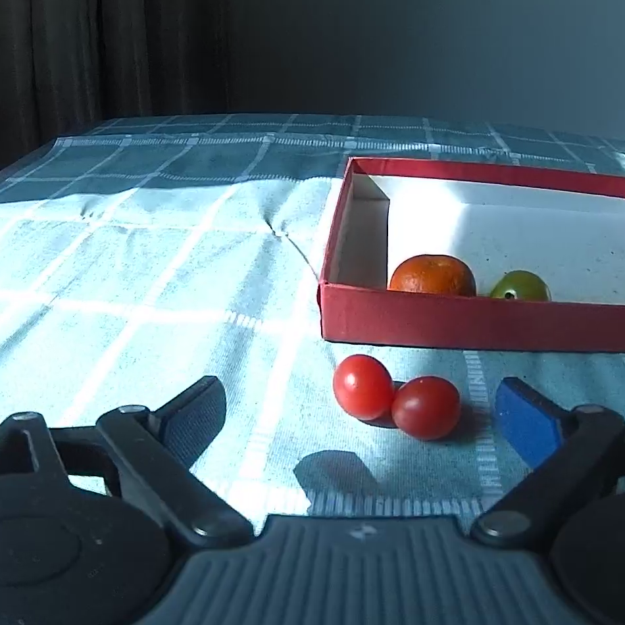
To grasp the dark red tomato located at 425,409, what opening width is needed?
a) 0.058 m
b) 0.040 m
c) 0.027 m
c)
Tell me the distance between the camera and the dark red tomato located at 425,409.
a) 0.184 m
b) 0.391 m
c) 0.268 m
a)
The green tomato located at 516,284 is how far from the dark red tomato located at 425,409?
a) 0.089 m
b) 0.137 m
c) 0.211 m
a)
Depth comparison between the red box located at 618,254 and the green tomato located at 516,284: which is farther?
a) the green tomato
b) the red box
b)
